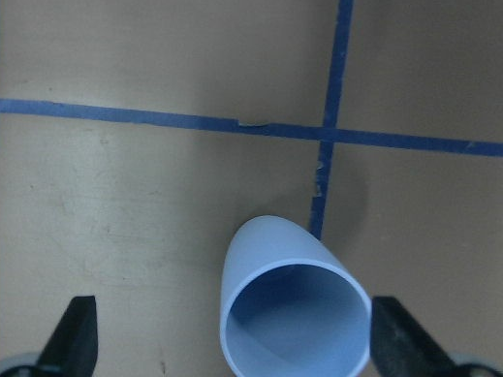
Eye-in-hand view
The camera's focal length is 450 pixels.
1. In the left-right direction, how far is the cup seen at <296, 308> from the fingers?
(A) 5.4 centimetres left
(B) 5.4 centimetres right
B
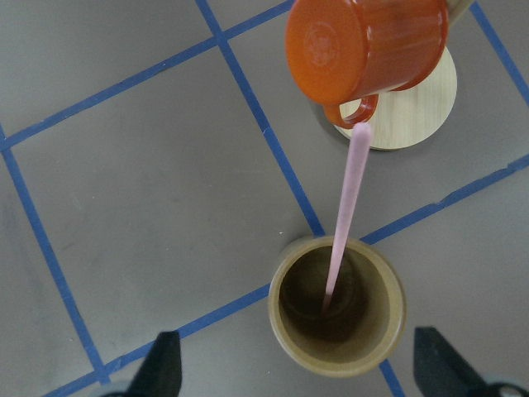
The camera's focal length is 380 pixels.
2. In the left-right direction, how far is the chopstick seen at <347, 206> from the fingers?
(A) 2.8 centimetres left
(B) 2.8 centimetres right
B
